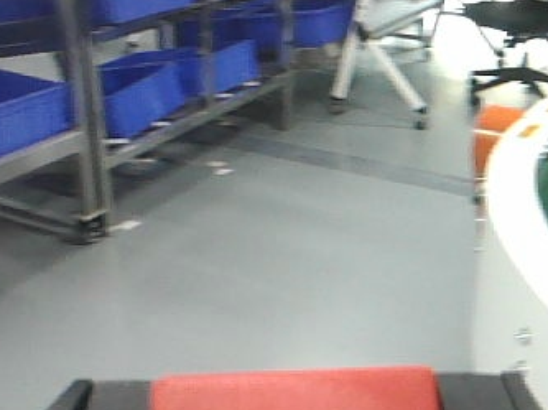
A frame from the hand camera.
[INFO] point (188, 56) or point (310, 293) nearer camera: Point (310, 293)
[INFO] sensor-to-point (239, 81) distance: 11.6 feet
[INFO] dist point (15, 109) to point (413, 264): 4.3 feet
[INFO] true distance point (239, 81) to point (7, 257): 4.4 feet
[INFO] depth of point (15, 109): 7.8 feet
